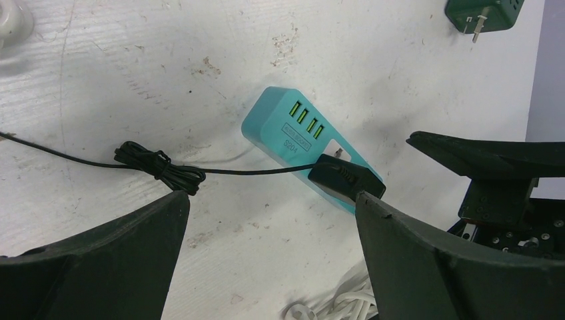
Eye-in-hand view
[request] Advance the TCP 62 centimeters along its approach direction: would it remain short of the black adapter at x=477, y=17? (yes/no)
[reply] No.
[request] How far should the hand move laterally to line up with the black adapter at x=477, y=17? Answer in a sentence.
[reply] The lateral shift required before the jaws line up with the black adapter at x=477, y=17 is 22.2 centimeters to the right.
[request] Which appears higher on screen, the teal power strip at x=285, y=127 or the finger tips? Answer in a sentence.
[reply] In the 2D image, the teal power strip at x=285, y=127 appears higher than the finger tips.
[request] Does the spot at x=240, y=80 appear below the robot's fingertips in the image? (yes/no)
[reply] No.
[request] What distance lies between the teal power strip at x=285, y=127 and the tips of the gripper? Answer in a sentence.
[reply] Measured at the fingertips, my distance to the teal power strip at x=285, y=127 is 8.2 centimeters.
